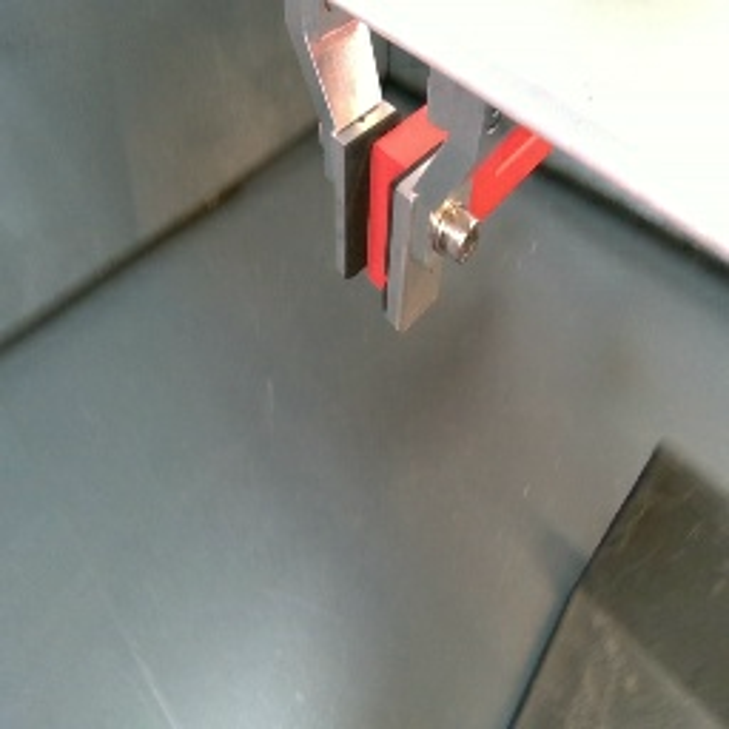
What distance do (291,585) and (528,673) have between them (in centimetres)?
7.4

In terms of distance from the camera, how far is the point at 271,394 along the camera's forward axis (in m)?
0.18

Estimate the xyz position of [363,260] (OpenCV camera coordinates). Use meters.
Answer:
(0.002, -0.028, 0.153)

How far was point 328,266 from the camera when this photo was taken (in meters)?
0.21

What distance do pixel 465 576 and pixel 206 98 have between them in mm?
205

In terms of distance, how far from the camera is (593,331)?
0.636 feet

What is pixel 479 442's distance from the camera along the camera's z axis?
0.17m

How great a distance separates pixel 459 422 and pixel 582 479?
46 mm

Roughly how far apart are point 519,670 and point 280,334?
0.13 metres

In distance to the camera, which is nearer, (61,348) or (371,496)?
(371,496)

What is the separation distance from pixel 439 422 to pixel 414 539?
3.7cm

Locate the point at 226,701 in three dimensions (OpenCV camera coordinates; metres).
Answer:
(-0.037, 0.072, 0.127)

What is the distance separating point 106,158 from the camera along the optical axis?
0.657 ft

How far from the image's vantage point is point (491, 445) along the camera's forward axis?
0.17 m

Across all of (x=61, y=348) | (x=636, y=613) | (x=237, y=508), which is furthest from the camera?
(x=61, y=348)

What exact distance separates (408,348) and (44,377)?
15.1cm

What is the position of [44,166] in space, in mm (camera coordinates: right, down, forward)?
(-133, -64, 188)

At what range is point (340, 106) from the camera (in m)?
0.13

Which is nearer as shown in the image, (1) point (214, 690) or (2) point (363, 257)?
(1) point (214, 690)

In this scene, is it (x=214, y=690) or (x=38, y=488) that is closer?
(x=214, y=690)

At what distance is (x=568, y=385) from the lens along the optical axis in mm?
180

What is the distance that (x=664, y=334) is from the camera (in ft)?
0.63

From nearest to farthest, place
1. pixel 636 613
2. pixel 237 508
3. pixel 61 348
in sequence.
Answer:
pixel 636 613
pixel 237 508
pixel 61 348
